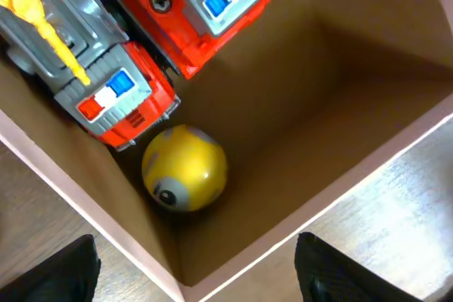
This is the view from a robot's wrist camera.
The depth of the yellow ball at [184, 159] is 16.8 centimetres.
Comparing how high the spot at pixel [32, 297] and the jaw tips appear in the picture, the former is lower.
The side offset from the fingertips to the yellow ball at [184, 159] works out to 0.8 centimetres to the left.
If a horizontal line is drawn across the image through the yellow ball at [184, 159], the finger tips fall below it.
